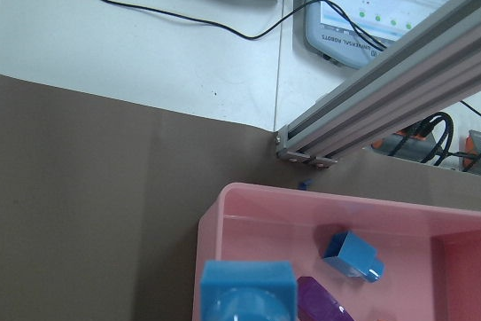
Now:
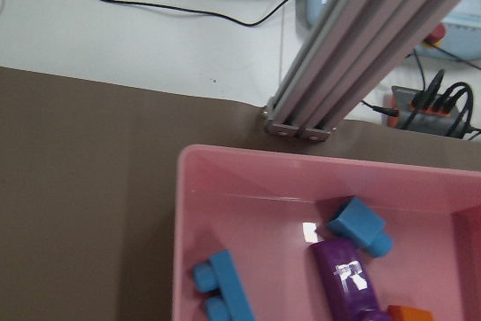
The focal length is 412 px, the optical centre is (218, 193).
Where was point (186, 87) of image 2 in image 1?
[188, 98]
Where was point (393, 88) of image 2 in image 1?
hidden
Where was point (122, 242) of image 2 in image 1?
[142, 263]
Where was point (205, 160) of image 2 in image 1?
[237, 195]
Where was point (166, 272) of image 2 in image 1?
[184, 292]
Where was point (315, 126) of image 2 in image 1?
[325, 155]
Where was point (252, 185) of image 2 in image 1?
[268, 213]
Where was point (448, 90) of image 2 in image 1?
[428, 118]
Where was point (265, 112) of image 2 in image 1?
[278, 138]
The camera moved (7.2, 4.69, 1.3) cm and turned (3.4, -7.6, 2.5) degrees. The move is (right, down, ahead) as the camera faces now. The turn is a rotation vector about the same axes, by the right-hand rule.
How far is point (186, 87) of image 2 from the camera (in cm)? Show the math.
Match in image 1: (188, 98)
Lens distortion: small
Without the rotation = (188, 98) rotated by (-3.4, 7.6, -2.5) degrees = (239, 124)
Disparity in x = 239 - 186 = 53 px
Pixels from centre = 239 - 218 = 21 px
Depth = (focal length * move right - pixels from centre * move ahead) / disparity = (412 * 7.2 - 21 * 1.3) / 53 = (2966.4 - 27.3) / 53 = 2939.1 / 53 = 55.5 cm
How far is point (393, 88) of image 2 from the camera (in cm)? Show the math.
Match in image 1: hidden, so can't triangulate
Estimated depth ~ 57.5 cm
